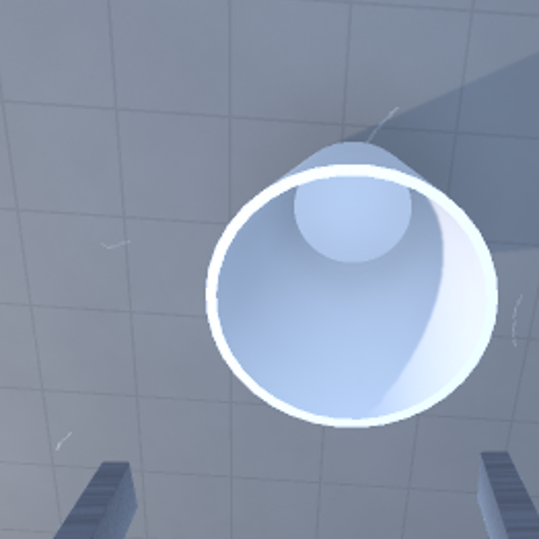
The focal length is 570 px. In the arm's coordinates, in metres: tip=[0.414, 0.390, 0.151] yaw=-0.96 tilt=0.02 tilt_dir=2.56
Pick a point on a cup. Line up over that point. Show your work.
Cup: pixel (352, 291)
Spot straight below the gripper: (332, 237)
Gap right in the picture ≈ 0.009 m
Gap up in the picture ≈ -0.016 m
Picture right, in the arm's axes = (cos(yaw), sin(yaw)) = (cos(-0.96), sin(-0.96)) = (0.574, -0.819)
Picture up, in the arm's axes = (-sin(yaw), cos(yaw)) = (0.819, 0.574)
Move = gap right * picture right + gap up * picture up = 0.009 * (0.574, -0.819) + (-0.016) * (0.819, 0.574) = (-0.008, -0.017) m
New position = tip + move = (0.414, 0.390) + (-0.008, -0.017) = (0.406, 0.373) m
Length of the move = sqrt((-0.008)^2 + (-0.017)^2) = 0.019 m
Lined up already (within 0.02 m)? 0.019 < 0.02, so yes
